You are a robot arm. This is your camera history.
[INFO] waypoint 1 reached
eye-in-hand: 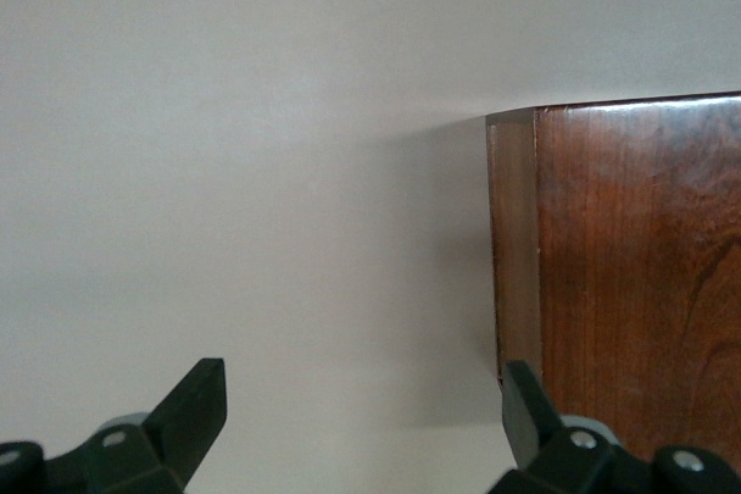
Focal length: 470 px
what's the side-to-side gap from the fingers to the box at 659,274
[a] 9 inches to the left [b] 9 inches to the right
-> [b] 9 inches to the right
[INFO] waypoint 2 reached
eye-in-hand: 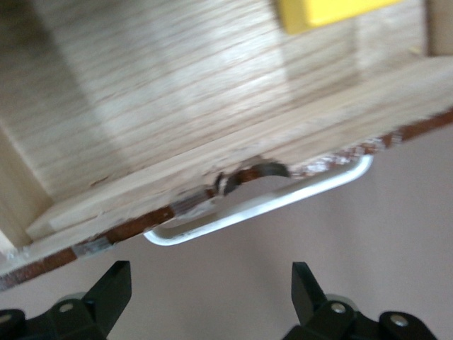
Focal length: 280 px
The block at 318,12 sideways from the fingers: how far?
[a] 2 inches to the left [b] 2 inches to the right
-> [b] 2 inches to the right
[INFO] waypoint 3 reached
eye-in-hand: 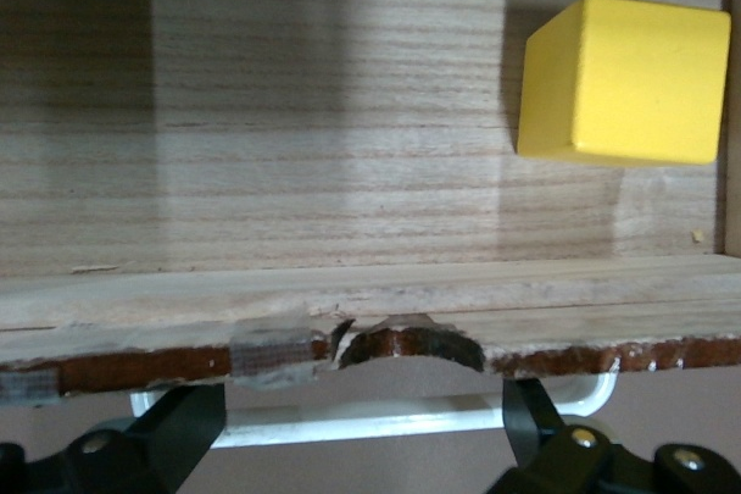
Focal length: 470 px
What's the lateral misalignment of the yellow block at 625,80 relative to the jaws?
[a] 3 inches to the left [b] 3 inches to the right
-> [b] 3 inches to the right
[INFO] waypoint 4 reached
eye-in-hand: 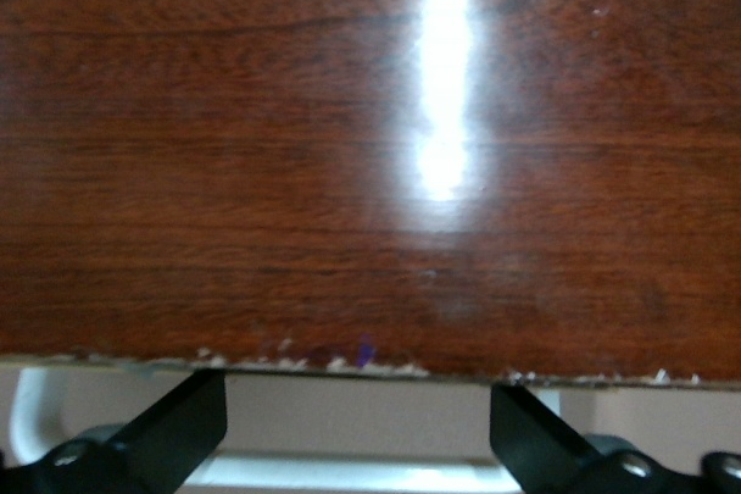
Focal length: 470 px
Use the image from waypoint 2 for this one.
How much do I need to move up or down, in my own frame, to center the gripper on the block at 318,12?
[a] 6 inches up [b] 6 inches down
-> [a] 6 inches up
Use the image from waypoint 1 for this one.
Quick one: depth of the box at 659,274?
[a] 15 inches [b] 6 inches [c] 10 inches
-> [a] 15 inches
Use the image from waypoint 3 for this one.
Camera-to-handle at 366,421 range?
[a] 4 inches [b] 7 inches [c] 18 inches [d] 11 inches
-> [b] 7 inches
